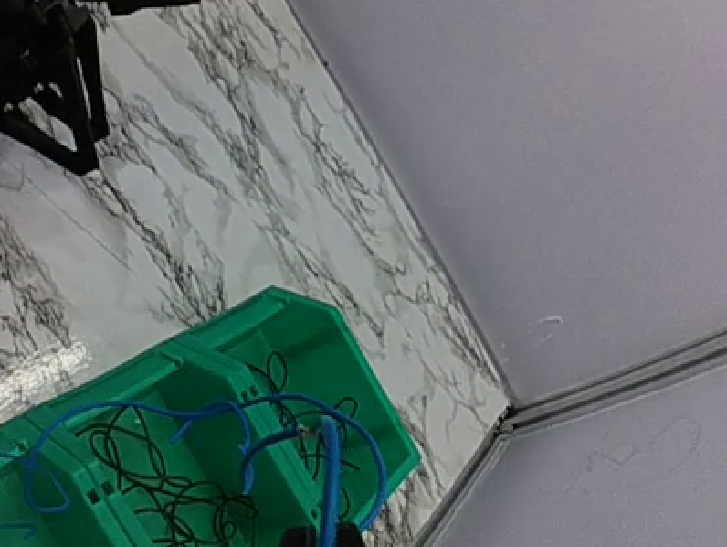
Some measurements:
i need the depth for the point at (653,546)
0.444 meters
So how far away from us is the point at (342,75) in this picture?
0.805 meters
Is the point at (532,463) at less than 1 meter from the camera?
yes
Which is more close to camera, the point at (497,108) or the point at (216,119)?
the point at (216,119)
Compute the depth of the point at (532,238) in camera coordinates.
0.750 meters
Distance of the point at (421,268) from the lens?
0.748 meters
